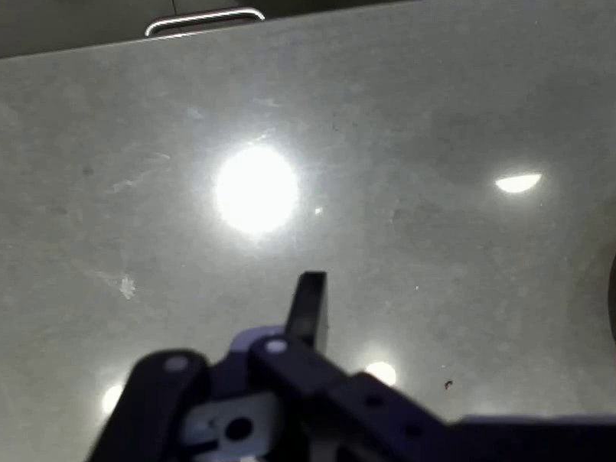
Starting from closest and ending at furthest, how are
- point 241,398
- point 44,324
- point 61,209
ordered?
point 241,398, point 61,209, point 44,324

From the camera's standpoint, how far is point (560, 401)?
47.6 centimetres

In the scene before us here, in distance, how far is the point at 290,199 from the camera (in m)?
0.42

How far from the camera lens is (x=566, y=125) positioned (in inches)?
15.44

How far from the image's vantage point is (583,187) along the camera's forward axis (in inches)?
16.05

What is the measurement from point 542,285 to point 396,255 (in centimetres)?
12.4

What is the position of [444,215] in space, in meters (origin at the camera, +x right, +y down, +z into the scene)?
(0.104, -0.012, 0.418)

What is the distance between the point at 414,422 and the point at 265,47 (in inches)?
13.19

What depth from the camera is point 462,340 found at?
455 mm

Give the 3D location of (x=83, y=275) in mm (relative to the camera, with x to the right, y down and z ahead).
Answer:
(-164, 33, 441)

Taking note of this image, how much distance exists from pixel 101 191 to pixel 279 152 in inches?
5.05

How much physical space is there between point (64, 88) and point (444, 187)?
267mm

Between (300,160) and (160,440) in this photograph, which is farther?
(300,160)

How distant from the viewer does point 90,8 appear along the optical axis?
3.445 ft

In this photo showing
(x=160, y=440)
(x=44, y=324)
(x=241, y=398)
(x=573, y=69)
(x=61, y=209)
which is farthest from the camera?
(x=44, y=324)

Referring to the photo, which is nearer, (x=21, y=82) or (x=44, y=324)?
(x=21, y=82)

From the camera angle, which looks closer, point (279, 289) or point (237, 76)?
point (237, 76)

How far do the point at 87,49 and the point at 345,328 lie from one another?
26.9 centimetres

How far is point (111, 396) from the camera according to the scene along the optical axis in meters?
0.48

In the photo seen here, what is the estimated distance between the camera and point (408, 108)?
0.39m

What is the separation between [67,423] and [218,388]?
433mm

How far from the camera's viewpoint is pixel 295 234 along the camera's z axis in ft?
1.40

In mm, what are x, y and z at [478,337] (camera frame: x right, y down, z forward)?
(142, 89, 454)
